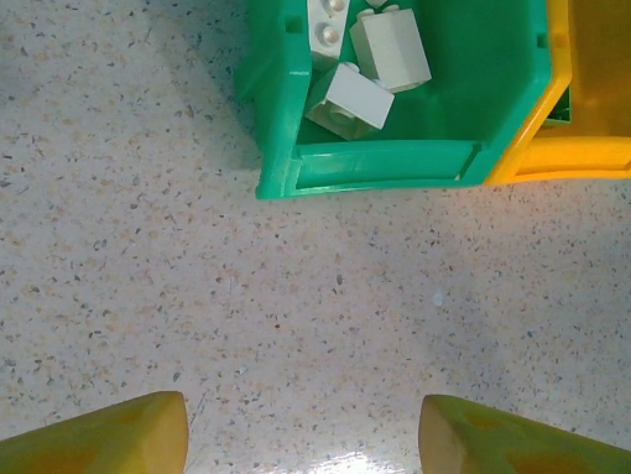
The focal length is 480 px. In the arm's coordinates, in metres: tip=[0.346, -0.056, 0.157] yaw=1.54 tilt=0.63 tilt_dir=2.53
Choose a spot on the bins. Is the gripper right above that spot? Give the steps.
Bins: at (370, 170)
Spot straight below the gripper: (190, 328)
Offset right in the picture ≈ 0.073 m
Offset up in the picture ≈ 0.072 m
Picture right, in the arm's axes = (cos(yaw), sin(yaw)) = (cos(1.54), sin(1.54)) = (0.031, 1.000)
Picture up, in the arm's axes = (-sin(yaw), cos(yaw)) = (-1.000, 0.031)
Move = offset right × picture right + offset up × picture up = 0.073 × (0.031, 1.000) + 0.072 × (-1.000, 0.031) = (-0.070, 0.075) m
Target = tip + move = (0.346, -0.056) + (-0.070, 0.075) = (0.276, 0.019) m
Length of the move = √((-0.070)² + 0.075²) = 0.103 m
Lined up (within 0.02 m)? 0.103 ≥ 0.02, so no
